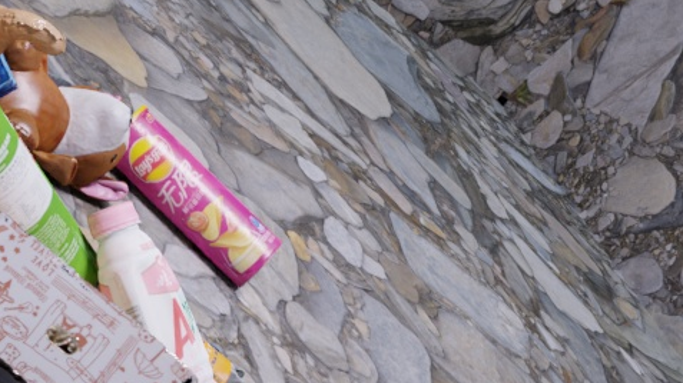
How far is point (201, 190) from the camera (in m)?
1.361
